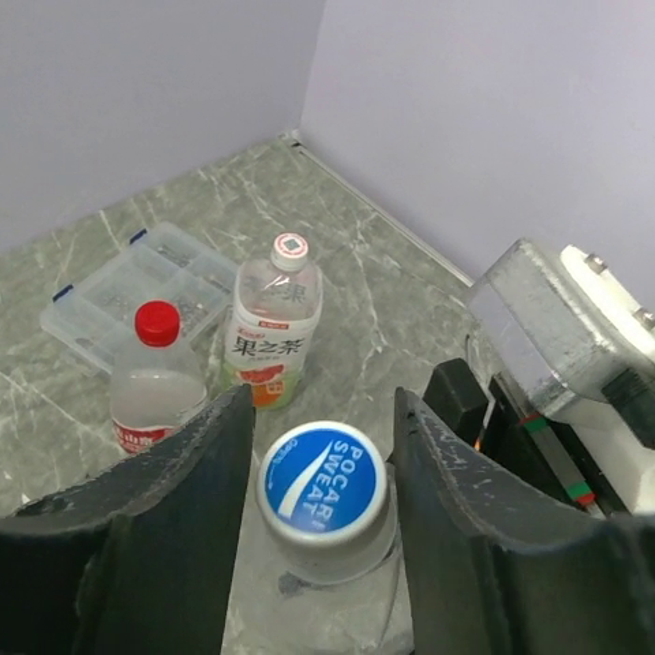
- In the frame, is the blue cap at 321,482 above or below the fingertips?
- below
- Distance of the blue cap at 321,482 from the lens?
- 12.7 centimeters
